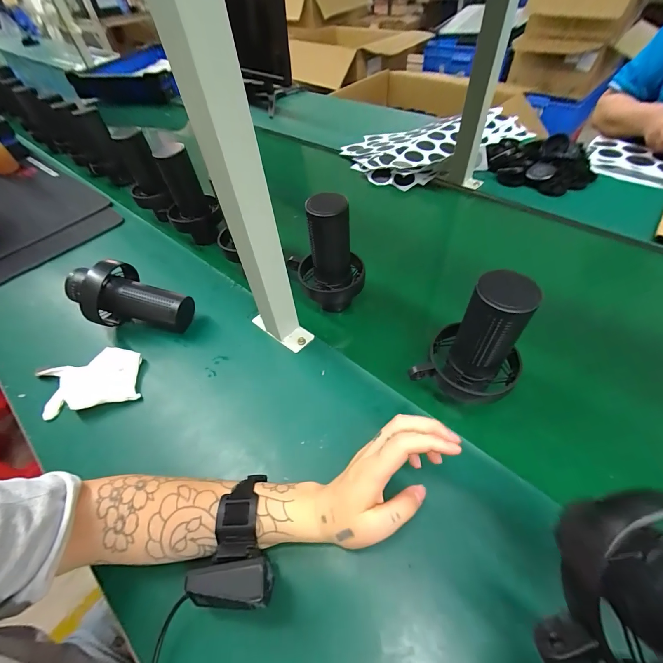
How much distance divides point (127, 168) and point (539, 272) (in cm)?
97.5

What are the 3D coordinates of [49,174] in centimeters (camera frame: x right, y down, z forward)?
(-72.9, -40.5, 83.0)

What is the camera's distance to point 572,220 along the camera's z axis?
25.18 inches

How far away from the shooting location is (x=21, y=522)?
234mm

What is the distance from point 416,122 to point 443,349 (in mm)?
925

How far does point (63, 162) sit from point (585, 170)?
4.220 ft

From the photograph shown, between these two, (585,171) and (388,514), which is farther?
(585,171)

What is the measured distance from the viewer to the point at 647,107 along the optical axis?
683 millimetres

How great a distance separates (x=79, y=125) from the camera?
2.365ft

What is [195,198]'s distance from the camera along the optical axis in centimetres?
58.3

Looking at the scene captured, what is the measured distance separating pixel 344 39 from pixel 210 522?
6.557ft

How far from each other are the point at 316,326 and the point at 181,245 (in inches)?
13.41

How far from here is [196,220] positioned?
2.001 ft

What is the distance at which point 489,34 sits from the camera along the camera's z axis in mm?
500

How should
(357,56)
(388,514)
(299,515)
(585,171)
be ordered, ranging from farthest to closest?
(357,56), (585,171), (299,515), (388,514)

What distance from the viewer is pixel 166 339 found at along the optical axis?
0.491 metres

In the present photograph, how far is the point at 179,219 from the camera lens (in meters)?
0.598

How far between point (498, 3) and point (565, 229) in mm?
403

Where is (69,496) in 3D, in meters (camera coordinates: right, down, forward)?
(-0.221, 0.139, 0.270)

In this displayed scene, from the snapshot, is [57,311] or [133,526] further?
[57,311]

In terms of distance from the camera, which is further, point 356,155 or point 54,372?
point 356,155

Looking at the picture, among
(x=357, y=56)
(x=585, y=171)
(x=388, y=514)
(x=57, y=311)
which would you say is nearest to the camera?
(x=388, y=514)

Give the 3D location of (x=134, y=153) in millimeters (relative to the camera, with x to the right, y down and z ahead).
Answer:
(-386, -350, 630)
